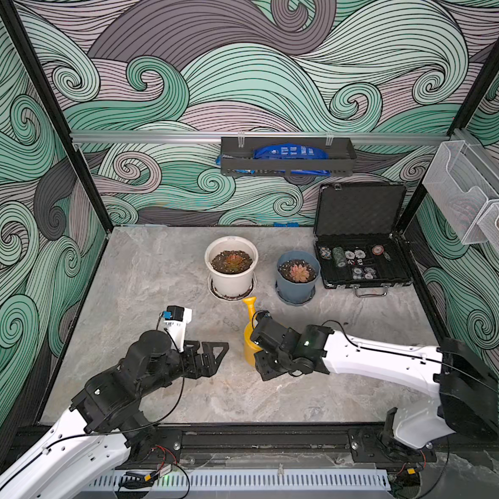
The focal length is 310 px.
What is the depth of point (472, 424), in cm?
42.7
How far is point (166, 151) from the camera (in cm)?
103.6
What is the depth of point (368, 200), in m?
1.072
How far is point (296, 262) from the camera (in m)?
1.010
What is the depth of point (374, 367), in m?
0.492
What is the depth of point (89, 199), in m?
1.128
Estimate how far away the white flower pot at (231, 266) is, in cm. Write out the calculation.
Opposite edges: (231, 236), (231, 295)
Real span ≈ 19.5 cm
Span in pixels = 295 − 236 = 59 px
Distance from the camera = focal length × real span / span in pixels = 310 × 19.5 / 59 = 102.5 cm
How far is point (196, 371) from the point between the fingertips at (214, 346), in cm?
10.9
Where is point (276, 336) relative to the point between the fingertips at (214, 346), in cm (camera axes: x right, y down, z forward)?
13.2, -5.1, -10.7
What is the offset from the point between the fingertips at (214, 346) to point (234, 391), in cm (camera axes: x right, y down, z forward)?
4.3, 15.9, 12.2
